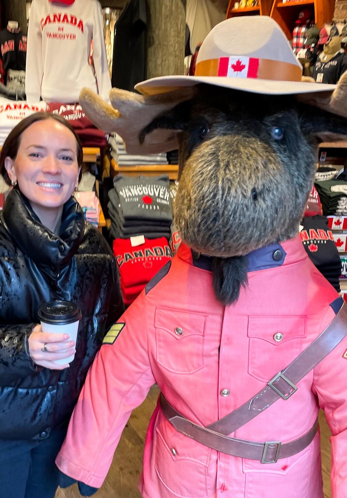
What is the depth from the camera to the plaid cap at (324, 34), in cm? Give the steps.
Edges: (325, 25), (322, 44)
Actual span parallel to the image plane ≈ 13.5 cm
Span in the image = √((325 - 322)² + (44 - 25)²) = 19 px
Focal length ≈ 400 px
Depth = focal length × actual span / span in the image = 400 × 13.5 / 19 = 284.2 cm
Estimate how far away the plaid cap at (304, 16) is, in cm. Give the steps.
Edges: (307, 8), (299, 25)
Actual span parallel to the image plane ≈ 14.7 cm
Span in the image = √((307 - 299)² + (25 - 8)²) = 19 px
Depth = focal length × actual span / span in the image = 400 × 14.7 / 19 = 309.5 cm
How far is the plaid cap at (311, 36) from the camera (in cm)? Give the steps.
Edges: (311, 27), (311, 45)
Actual span parallel to the image plane ≈ 12.9 cm
Span in the image = 45 - 27 = 18 px
Depth = focal length × actual span / span in the image = 400 × 12.9 / 18 = 286.7 cm
